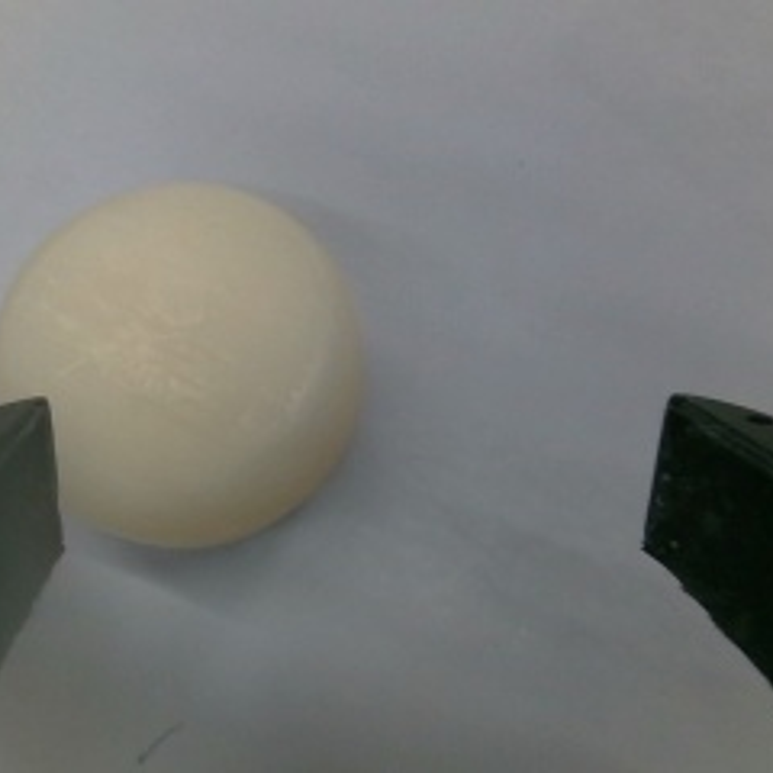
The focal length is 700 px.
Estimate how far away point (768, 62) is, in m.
0.17
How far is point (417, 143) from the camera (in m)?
0.17
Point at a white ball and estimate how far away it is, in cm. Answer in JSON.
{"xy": [178, 330], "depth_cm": 12.1}
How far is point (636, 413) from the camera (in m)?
0.15
